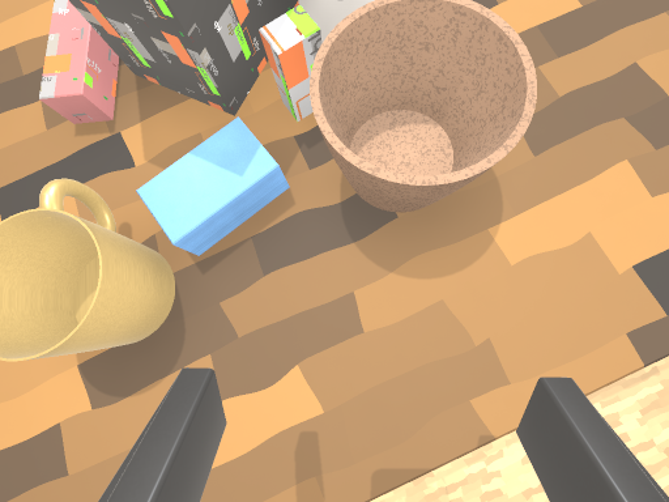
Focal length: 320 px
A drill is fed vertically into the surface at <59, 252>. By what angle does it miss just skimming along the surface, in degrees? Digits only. 3
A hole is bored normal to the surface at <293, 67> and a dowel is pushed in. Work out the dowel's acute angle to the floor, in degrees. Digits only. 0
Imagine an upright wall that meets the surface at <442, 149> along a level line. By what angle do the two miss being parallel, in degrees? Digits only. 90
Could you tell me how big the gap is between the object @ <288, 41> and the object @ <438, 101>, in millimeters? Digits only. 19
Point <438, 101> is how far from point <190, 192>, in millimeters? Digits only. 169
